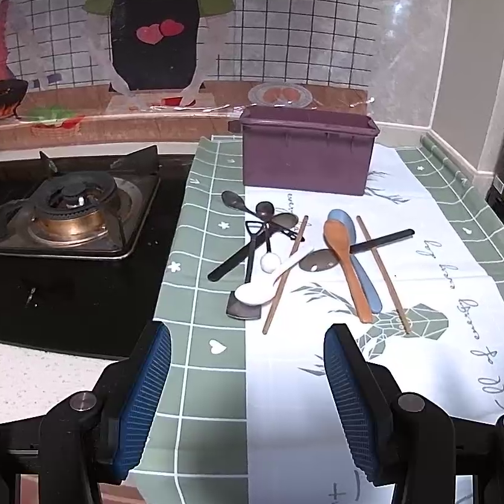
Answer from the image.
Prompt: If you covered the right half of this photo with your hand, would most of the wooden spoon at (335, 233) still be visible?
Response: no

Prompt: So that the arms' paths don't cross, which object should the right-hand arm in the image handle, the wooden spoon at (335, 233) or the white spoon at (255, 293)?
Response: the wooden spoon

